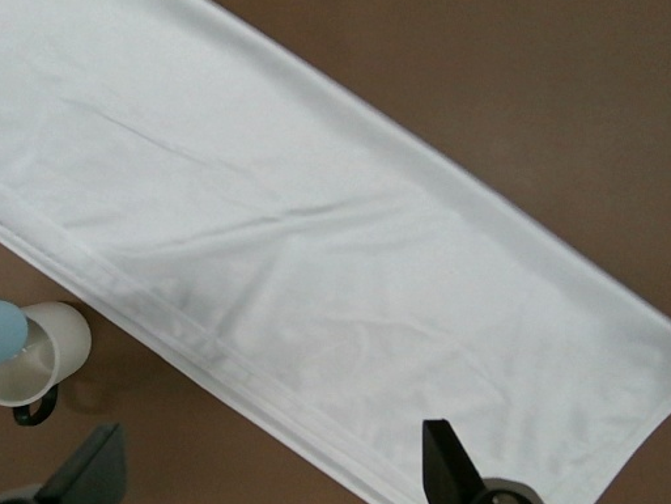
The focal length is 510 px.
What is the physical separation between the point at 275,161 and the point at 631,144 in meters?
0.350

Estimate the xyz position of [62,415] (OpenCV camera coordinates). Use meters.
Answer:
(-0.289, 0.173, 0.519)

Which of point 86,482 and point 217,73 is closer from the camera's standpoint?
point 86,482

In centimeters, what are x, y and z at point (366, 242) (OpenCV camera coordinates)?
(3.0, -0.9, 50.3)

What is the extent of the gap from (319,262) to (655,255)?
331 millimetres

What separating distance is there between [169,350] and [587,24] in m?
0.528

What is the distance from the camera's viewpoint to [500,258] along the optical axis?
0.504 meters

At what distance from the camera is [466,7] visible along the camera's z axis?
502 mm

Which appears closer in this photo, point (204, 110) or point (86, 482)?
point (86, 482)

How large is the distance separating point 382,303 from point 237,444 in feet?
0.686

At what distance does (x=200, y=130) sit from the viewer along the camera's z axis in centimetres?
49.5

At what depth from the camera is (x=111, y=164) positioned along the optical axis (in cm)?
49.7

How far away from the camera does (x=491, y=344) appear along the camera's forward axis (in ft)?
1.663

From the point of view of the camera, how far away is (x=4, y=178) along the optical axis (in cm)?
49.7

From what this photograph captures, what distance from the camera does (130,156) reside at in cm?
49.6

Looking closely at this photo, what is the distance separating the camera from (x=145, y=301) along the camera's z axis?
506 mm

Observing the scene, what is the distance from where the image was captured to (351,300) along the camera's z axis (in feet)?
1.658

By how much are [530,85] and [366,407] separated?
14.07 inches

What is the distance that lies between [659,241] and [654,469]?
22.5cm

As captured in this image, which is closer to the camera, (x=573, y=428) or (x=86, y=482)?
(x=86, y=482)

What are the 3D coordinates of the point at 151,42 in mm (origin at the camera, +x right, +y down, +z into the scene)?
(-184, -209, 490)
